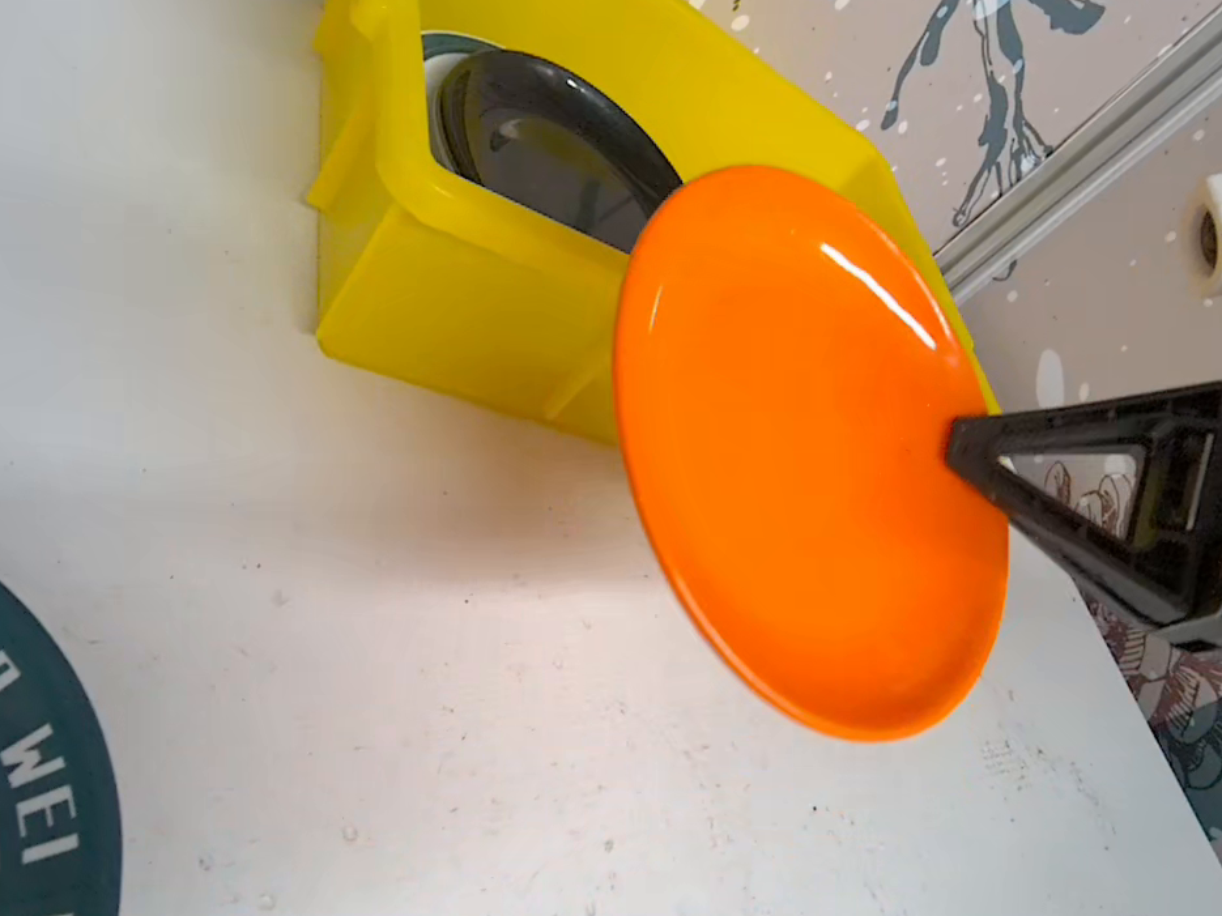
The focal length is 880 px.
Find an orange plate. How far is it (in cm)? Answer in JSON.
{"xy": [793, 373], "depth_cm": 25.0}
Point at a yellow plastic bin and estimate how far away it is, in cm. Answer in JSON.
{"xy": [463, 292], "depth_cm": 30.8}
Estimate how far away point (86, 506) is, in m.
0.249
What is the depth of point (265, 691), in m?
0.255
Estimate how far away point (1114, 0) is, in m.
0.670
